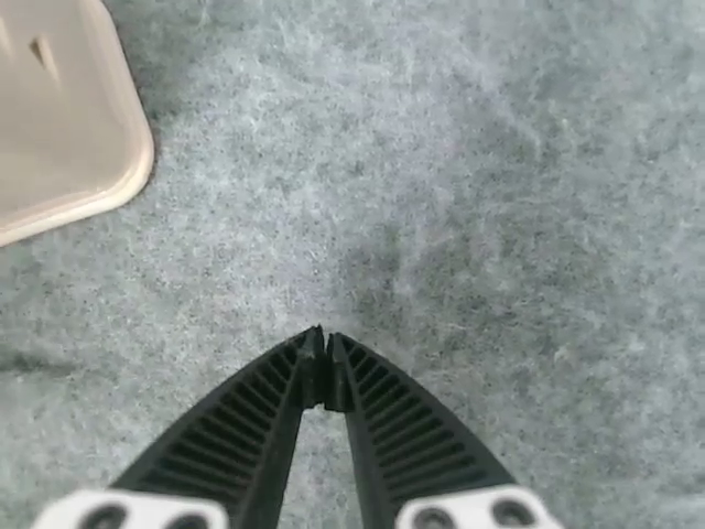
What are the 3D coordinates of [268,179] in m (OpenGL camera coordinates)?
(-0.024, 0.024, -0.152)

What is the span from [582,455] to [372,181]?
101 mm

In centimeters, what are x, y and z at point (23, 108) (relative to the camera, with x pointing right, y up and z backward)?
(-6.6, 3.0, -10.2)

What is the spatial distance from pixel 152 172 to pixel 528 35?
12.0 cm

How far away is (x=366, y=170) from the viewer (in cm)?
15.1

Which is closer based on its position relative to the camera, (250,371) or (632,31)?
(250,371)

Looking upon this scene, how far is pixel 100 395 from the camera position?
0.153 m

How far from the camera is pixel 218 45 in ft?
0.505

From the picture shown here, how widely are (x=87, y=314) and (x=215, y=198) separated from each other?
5.3 cm

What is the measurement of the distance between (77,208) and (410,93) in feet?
0.348

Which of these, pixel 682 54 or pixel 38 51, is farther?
pixel 682 54

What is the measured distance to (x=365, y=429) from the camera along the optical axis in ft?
0.312

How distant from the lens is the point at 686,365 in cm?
14.5

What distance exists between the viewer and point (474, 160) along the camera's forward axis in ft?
0.490

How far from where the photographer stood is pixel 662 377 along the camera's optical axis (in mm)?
145

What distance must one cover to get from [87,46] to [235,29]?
44 mm

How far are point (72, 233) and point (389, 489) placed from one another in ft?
0.411

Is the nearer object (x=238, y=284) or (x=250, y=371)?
(x=250, y=371)

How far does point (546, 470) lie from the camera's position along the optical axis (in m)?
0.146

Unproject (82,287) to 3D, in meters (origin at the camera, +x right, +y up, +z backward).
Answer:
(-0.081, -0.009, -0.154)

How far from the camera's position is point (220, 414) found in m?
0.096
